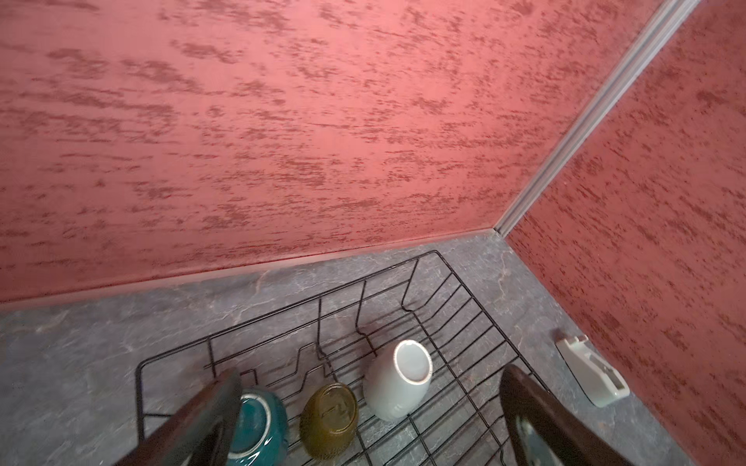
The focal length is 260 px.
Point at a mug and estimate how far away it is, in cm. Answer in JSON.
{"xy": [400, 372], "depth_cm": 31.7}
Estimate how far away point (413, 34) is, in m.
0.338
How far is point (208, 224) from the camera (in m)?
0.425
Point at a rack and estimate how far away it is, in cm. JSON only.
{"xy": [415, 301], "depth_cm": 55.7}
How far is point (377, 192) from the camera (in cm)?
52.3
